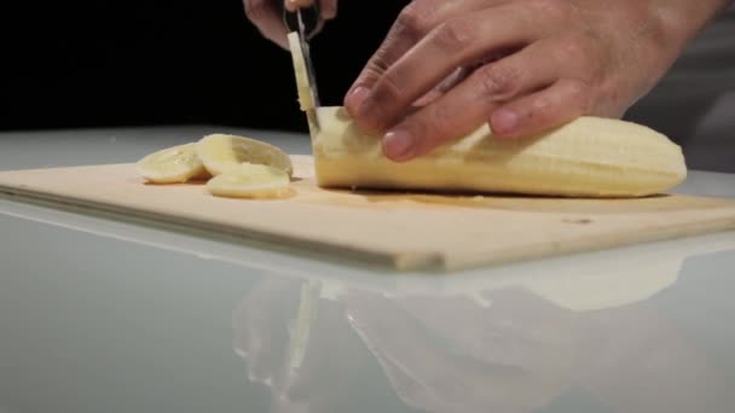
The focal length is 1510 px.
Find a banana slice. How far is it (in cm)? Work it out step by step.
Pixel: (239, 153)
Endpoints: (195, 149), (290, 158)
Apparent size = sqrt((290 - 195)^2 + (158 - 149)^2) = 95 px
True size: about 3.6 cm
Distance = focal length * true size / apparent size = 1510 * 3.6 / 95 = 57.2 cm
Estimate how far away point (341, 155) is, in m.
0.545
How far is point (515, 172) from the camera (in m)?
0.525
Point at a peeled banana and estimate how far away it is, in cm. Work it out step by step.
Pixel: (498, 160)
Endpoints: (313, 145), (683, 170)
Apparent size = sqrt((683 - 313)^2 + (170 - 145)^2) = 371 px
True size: about 13.0 cm
Distance = focal length * true size / apparent size = 1510 * 13.0 / 371 = 52.9 cm
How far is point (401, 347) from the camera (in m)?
0.372
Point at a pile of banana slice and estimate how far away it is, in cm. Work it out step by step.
Pixel: (224, 167)
Endpoints: (138, 161), (293, 172)
Apparent size = sqrt((293 - 138)^2 + (172 - 161)^2) = 155 px
True size: about 5.7 cm
Distance = focal length * true size / apparent size = 1510 * 5.7 / 155 = 55.5 cm
